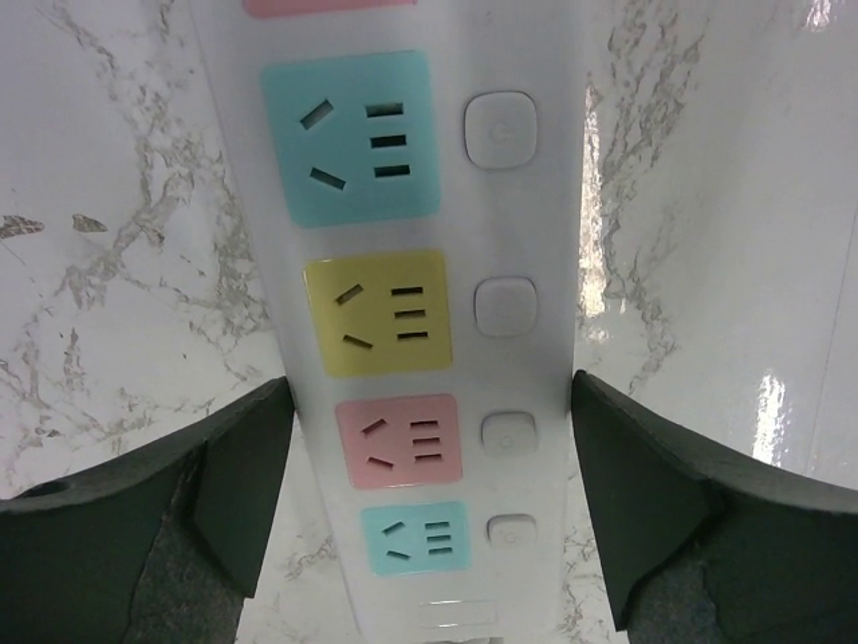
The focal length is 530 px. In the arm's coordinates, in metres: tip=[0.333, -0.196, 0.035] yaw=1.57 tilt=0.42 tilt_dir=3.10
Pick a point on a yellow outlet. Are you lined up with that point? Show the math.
Yellow outlet: at (377, 305)
Going straight down, the gripper lands at: (430, 389)
Error right in the image ≈ -0.013 m
Error up in the image ≈ 0.030 m
Image right, in the arm's axes = (cos(yaw), sin(yaw)) = (cos(1.57), sin(1.57)) = (0.001, 1.000)
Image up, in the arm's axes = (-sin(yaw), cos(yaw)) = (-1.000, 0.001)
Move = error right × image right + error up × image up = -0.013 × (0.001, 1.000) + 0.030 × (-1.000, 0.001) = (-0.030, -0.013) m
Goal = tip + move = (0.333, -0.196) + (-0.030, -0.013) = (0.303, -0.209) m
Distance to move = √((-0.030)² + (-0.013)²) = 0.033 m
Lined up (within 0.02 m)? 0.033 ≥ 0.02, so no
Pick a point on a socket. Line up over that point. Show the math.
Socket: at (350, 120)
Going straight down, the gripper lands at: (430, 389)
Error right in the image ≈ -0.016 m
Error up in the image ≈ 0.072 m
Image right, in the arm's axes = (cos(yaw), sin(yaw)) = (cos(1.57), sin(1.57)) = (0.001, 1.000)
Image up, in the arm's axes = (-sin(yaw), cos(yaw)) = (-1.000, 0.001)
Move = error right × image right + error up × image up = -0.016 × (0.001, 1.000) + 0.072 × (-1.000, 0.001) = (-0.072, -0.016) m
Goal = tip + move = (0.333, -0.196) + (-0.072, -0.016) = (0.261, -0.212) m
Distance to move = √((-0.072)² + (-0.016)²) = 0.074 m
Already lined up (within 0.02 m)? 0.074 ≥ 0.02, so no
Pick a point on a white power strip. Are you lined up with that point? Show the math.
White power strip: at (404, 134)
Going straight down, the gripper lands at: (430, 389)
Error right in the image ≈ -0.005 m
Error up in the image ≈ 0.069 m
Image right, in the arm's axes = (cos(yaw), sin(yaw)) = (cos(1.57), sin(1.57)) = (0.001, 1.000)
Image up, in the arm's axes = (-sin(yaw), cos(yaw)) = (-1.000, 0.001)
Move = error right × image right + error up × image up = -0.005 × (0.001, 1.000) + 0.069 × (-1.000, 0.001) = (-0.069, -0.005) m
Goal = tip + move = (0.333, -0.196) + (-0.069, -0.005) = (0.264, -0.201) m
Distance to move = √((-0.069)² + (-0.005)²) = 0.069 m
Lined up (within 0.02 m)? 0.069 ≥ 0.02, so no
